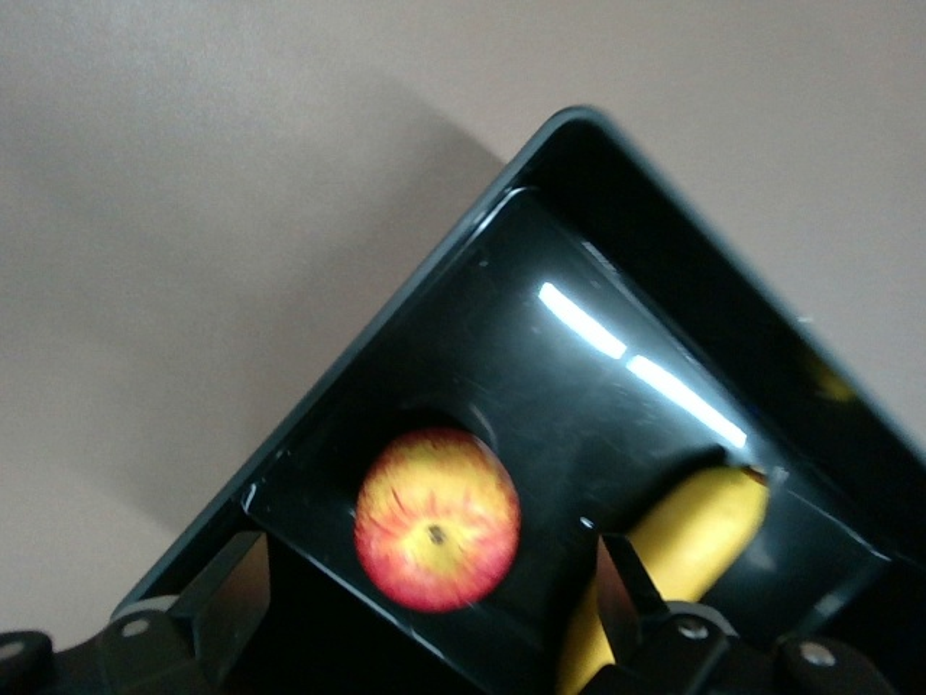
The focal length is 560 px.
If the curved yellow banana were moved to the other side of the apple, which way would it travel in the picture, right or left? -> left
Moving the curved yellow banana which way, left or right, would make it more off-centre in the picture? -> right
